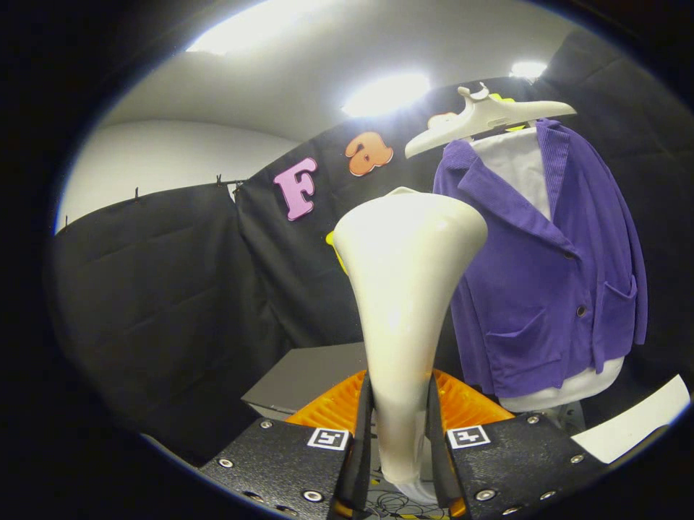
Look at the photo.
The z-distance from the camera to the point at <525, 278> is 316mm.
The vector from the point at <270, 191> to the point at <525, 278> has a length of 1260mm.
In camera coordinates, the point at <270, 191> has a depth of 1227mm.
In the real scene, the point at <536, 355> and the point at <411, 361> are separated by 419mm, point to point.
